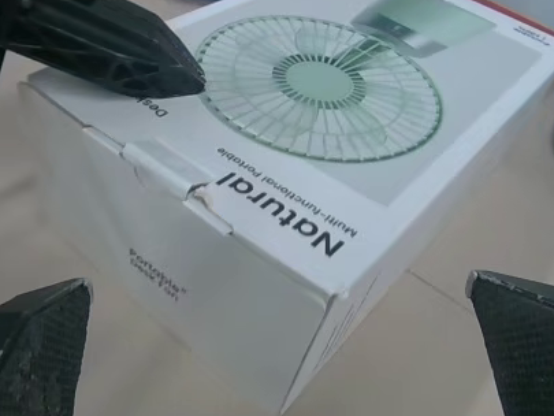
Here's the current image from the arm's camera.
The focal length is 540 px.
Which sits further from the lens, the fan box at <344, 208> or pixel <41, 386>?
fan box at <344, 208>
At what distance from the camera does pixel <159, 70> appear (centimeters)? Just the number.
20.1
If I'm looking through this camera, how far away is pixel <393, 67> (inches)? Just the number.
10.1
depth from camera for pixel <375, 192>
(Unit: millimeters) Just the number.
191
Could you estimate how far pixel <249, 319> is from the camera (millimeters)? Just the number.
186
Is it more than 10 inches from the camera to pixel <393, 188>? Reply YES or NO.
NO.
